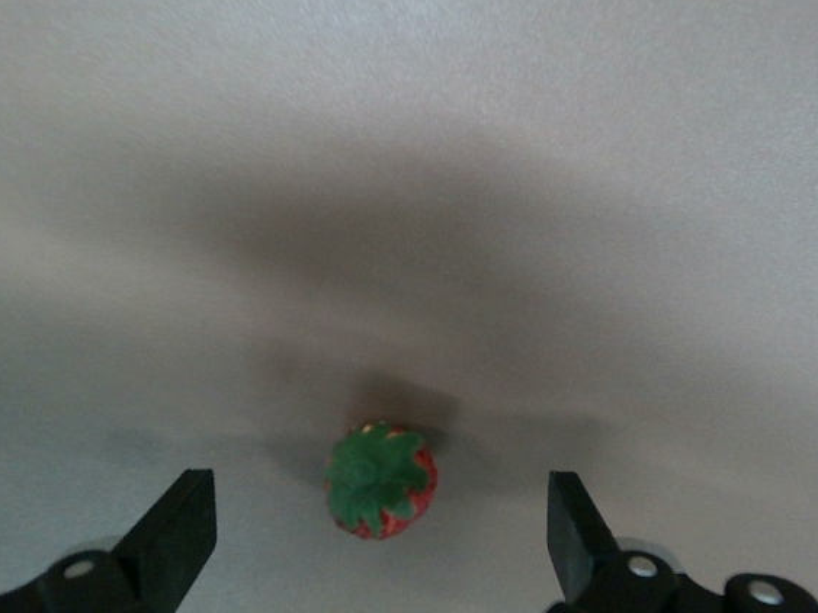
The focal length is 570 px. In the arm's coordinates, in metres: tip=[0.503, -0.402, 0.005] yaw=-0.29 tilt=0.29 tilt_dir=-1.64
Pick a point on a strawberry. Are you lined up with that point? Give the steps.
Strawberry: at (379, 471)
Where the gripper would land: (383, 483)
Gap right in the picture ≈ -0.001 m
Gap up in the picture ≈ 0.012 m
Picture right, in the arm's axes = (cos(yaw), sin(yaw)) = (cos(-0.29), sin(-0.29)) = (0.958, -0.286)
Picture up, in the arm's axes = (-sin(yaw), cos(yaw)) = (0.286, 0.958)
Move = gap right × picture right + gap up × picture up = -0.001 × (0.958, -0.286) + 0.012 × (0.286, 0.958) = (0.002, 0.012) m
Goal = tip + move = (0.503, -0.402) + (0.002, 0.012) = (0.505, -0.390) m
Length of the move = √(0.002² + 0.012²) = 0.012 m
Lined up (within 0.02 m)? 0.012 < 0.02, so yes
